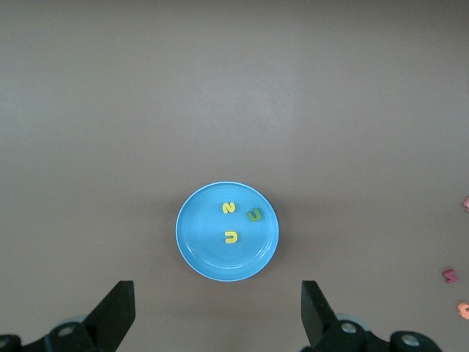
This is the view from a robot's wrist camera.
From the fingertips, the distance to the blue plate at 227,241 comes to 40.1 centimeters.
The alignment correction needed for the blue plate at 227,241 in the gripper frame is 0.9 centimeters left and 9.5 centimeters down.
